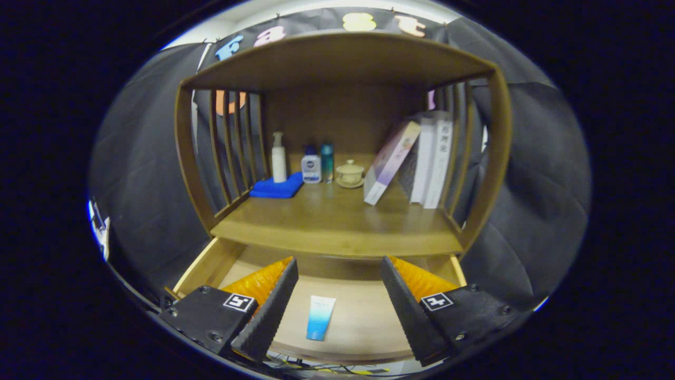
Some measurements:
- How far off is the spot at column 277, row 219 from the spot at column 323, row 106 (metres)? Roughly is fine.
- 0.40 m
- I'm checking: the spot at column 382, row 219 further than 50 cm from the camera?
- nope
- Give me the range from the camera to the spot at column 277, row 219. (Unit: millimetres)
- 360 mm
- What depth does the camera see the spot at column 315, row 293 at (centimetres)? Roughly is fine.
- 29 cm
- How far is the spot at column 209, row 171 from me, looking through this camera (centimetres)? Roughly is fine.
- 90 cm
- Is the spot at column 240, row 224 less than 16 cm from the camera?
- nope
